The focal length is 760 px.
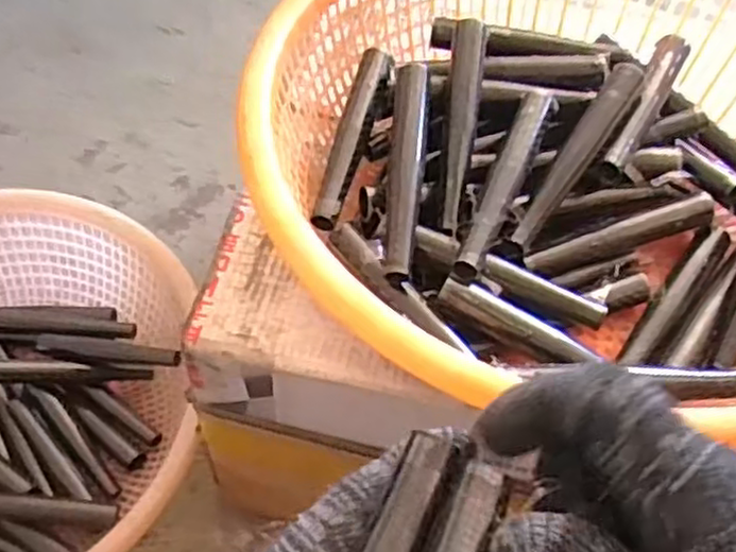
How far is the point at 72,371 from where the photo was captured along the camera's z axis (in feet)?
2.489

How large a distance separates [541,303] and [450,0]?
0.824 ft

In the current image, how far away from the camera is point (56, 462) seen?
0.705 m

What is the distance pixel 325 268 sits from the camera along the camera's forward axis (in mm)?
361

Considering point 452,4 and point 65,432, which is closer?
point 452,4

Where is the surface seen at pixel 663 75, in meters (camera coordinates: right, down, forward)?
(0.208, -0.141, 0.536)

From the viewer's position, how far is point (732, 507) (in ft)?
0.637

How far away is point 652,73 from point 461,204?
0.574ft

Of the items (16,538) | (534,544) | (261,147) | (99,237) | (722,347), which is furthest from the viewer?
(99,237)

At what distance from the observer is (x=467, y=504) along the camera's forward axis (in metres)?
0.214

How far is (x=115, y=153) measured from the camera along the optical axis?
3.116 ft

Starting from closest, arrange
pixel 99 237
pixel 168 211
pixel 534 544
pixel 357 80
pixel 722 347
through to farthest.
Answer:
pixel 534 544 < pixel 722 347 < pixel 357 80 < pixel 99 237 < pixel 168 211

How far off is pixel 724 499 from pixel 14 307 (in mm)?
752

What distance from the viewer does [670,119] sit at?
527 mm

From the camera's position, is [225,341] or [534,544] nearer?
[534,544]

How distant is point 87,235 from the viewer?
0.757 metres

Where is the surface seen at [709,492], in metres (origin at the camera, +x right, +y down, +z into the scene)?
(0.089, 0.056, 0.198)

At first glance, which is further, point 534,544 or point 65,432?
point 65,432

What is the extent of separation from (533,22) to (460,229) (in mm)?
223

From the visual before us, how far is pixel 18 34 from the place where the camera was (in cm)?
105.0

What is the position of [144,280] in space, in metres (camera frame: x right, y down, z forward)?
(-0.220, 0.005, 0.752)

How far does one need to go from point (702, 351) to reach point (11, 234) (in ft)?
2.136

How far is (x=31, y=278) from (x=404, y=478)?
2.259 ft
